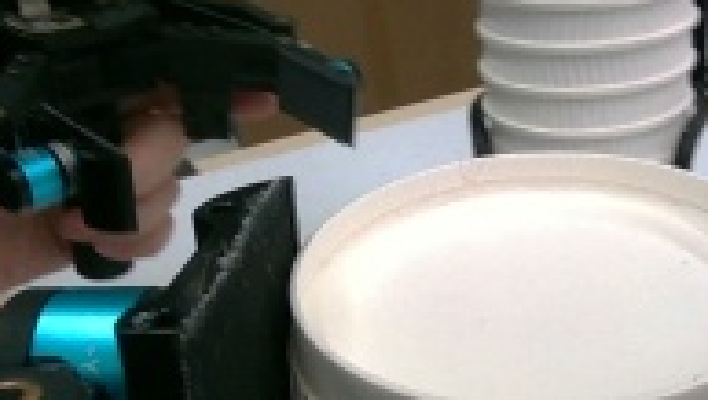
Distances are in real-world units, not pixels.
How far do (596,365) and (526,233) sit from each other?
2.7cm

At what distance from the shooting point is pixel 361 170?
604 mm

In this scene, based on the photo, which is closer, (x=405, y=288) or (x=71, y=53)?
(x=405, y=288)

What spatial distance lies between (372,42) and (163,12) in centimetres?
174.7

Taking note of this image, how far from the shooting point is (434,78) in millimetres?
2097

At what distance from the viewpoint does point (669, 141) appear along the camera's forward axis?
271mm

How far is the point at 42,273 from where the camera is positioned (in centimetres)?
35.2

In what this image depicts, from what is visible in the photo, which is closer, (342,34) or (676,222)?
(676,222)

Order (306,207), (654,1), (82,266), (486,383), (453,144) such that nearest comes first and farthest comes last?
(486,383) < (654,1) < (82,266) < (306,207) < (453,144)

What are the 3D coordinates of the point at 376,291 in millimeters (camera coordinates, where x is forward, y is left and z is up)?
(92, -3, -11)

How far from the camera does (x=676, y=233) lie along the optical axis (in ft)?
0.31

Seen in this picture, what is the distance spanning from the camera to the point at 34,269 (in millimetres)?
348

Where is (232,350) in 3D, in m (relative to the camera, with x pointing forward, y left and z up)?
(0.084, 0.012, -0.016)

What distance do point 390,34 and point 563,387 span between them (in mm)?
2005

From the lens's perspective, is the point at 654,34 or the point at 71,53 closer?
the point at 654,34

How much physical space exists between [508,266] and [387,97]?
6.626 ft

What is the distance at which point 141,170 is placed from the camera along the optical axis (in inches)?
12.48

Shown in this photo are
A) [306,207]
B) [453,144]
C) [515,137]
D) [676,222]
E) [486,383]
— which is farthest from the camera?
[453,144]

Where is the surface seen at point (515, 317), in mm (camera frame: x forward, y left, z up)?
(86, -18, -13)

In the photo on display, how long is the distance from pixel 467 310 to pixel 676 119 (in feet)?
0.70

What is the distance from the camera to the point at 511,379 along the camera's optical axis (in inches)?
3.02

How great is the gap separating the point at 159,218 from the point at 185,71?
0.216 feet

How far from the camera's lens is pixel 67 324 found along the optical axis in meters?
0.09
